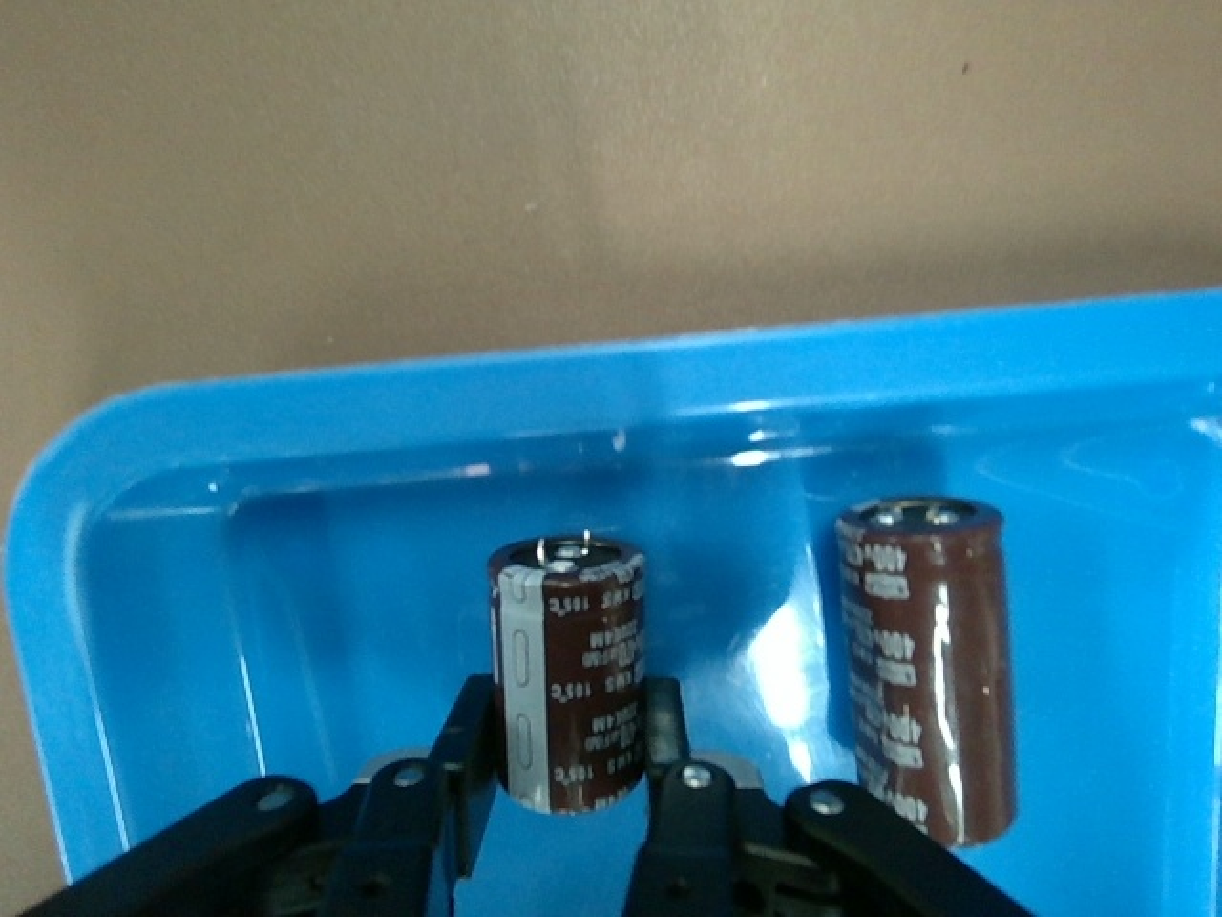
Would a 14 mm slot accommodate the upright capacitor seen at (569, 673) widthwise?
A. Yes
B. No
B
